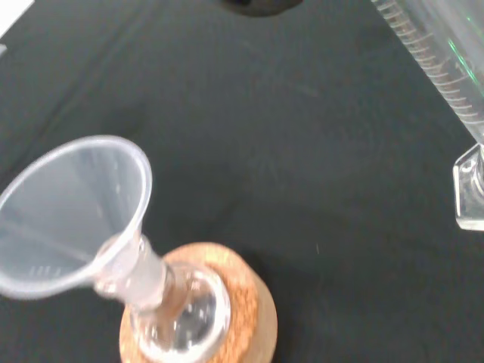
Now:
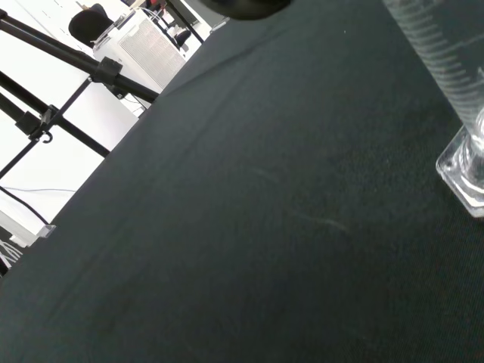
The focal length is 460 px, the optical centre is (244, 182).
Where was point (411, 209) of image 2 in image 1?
[360, 90]
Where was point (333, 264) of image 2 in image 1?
[309, 115]
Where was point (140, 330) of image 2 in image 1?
[155, 143]
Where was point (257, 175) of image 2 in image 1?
[244, 46]
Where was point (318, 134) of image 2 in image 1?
[295, 24]
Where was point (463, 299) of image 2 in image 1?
[382, 139]
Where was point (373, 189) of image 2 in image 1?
[337, 73]
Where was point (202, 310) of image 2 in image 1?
[210, 134]
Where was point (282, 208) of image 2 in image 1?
[269, 75]
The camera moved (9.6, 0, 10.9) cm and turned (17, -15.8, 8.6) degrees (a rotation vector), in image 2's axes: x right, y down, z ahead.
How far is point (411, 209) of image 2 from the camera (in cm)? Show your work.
Match in image 1: (360, 90)
Lens distortion: small
Corrected for the turn = (360, 90) rotated by (-17, 15.8, -8.6) degrees = (498, 198)
Parallax in x = 498 - 411 = 87 px
Pixels from centre = 498 - 244 = 254 px
Depth = (focal length × move right - pixels from centre × move ahead) / parallax = (460 × 9.6 - 254 × 10.9) / 87 = (4416 - 2768.6) / 87 = 1647.4 / 87 = 18.9 cm
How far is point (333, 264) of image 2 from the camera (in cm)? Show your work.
Match in image 1: (309, 115)
Lens distortion: small
Corrected for the turn = (309, 115) rotated by (-17, 15.8, -8.6) degrees = (446, 233)
Parallax in x = 446 - 333 = 113 px
Pixels from centre = 446 - 244 = 202 px
Depth = (focal length × move right - pixels from centre × move ahead) / parallax = (460 × 9.6 - 202 × 10.9) / 113 = (4416 - 2201.8) / 113 = 2214.2 / 113 = 19.6 cm
